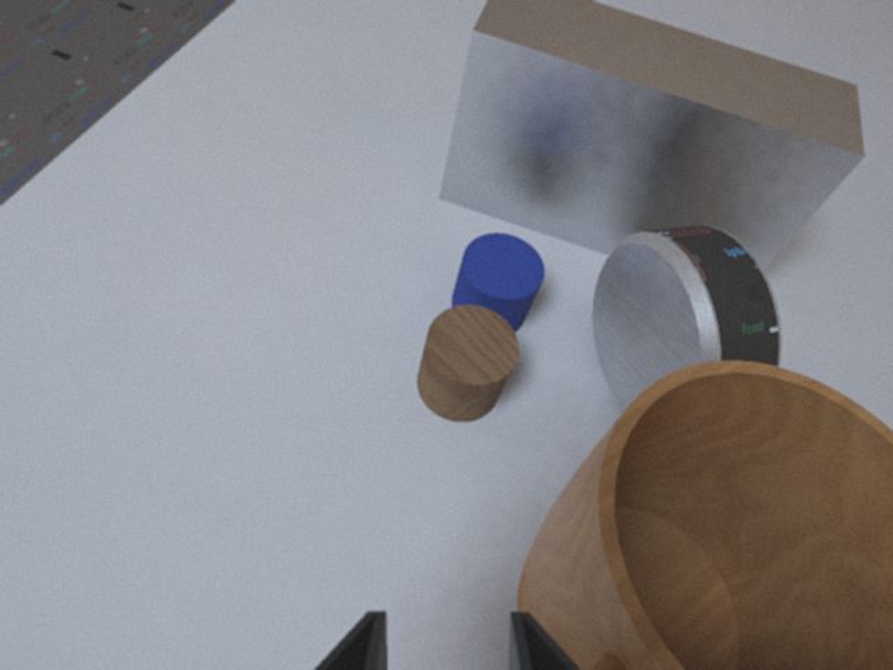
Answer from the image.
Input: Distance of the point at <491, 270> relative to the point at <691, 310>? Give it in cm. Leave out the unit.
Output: 8.9
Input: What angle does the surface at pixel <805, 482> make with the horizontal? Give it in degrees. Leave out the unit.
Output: 89
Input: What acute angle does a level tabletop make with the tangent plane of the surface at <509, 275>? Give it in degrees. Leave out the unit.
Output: 0
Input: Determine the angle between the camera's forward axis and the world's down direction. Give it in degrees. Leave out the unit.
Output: 34
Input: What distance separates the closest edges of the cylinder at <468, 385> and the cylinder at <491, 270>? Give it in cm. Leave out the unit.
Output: 0.9
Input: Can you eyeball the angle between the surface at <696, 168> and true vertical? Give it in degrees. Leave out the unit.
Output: 0
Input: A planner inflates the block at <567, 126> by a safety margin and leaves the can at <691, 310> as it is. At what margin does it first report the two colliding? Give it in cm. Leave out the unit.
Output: 2.8
